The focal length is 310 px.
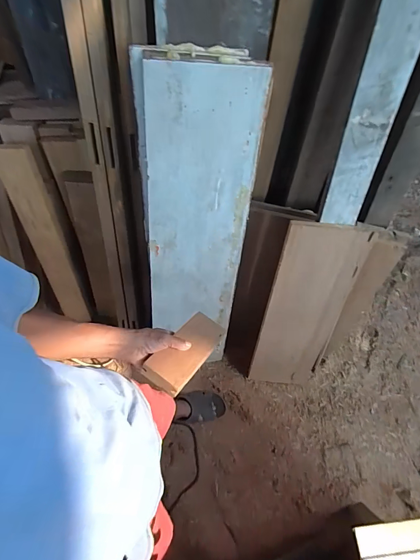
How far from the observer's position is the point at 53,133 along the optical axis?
3.175ft

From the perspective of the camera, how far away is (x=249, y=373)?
1381 millimetres

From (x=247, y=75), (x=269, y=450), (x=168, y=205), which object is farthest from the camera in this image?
(x=269, y=450)

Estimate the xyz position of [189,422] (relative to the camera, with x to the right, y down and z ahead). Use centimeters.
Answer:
(-8.1, 57.9, 131.9)

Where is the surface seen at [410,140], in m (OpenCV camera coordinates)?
(0.505, -0.351, 0.753)

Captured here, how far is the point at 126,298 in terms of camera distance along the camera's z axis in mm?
1202

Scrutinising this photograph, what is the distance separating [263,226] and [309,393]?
0.806 meters

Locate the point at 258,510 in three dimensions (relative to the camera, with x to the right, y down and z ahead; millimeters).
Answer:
(180, 838, 1182)

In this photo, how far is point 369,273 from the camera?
105.2 centimetres

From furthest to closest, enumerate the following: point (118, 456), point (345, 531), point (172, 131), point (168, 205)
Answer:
1. point (345, 531)
2. point (168, 205)
3. point (172, 131)
4. point (118, 456)

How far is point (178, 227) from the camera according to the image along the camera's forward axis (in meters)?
0.887

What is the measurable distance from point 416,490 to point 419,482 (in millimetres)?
34

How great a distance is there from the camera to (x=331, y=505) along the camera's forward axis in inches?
45.36

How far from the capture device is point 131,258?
1090 mm

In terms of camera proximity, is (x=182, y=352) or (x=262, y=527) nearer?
(x=182, y=352)

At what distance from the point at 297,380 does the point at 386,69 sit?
1.178 metres

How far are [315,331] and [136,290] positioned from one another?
2.230 feet

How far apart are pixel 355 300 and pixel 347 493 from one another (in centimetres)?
70.6

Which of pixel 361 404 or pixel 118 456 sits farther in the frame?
pixel 361 404

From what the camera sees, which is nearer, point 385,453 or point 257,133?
point 257,133

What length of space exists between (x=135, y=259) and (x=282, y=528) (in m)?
1.074

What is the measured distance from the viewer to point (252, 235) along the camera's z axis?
3.510 ft

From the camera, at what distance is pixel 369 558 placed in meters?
0.577
